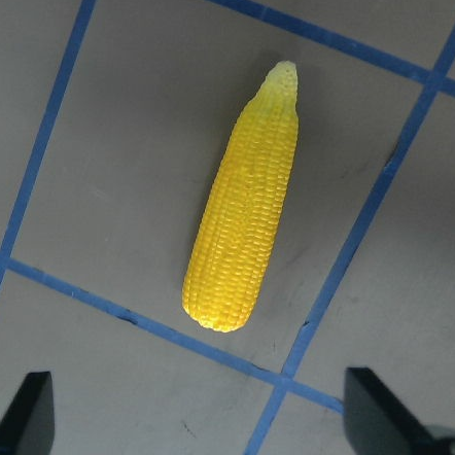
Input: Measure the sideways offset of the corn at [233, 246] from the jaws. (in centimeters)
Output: right: 3.6
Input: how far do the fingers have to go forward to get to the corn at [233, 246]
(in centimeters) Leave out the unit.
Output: 14.9
